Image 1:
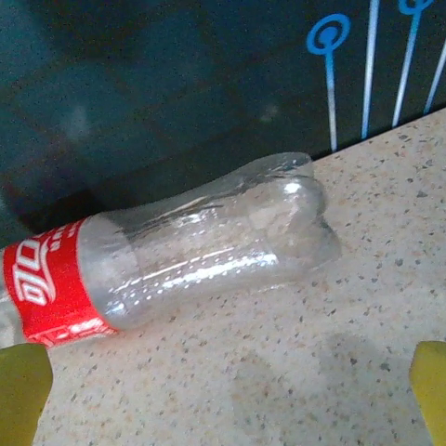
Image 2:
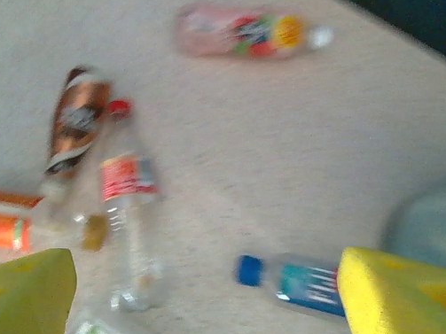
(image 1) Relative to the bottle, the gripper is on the right.
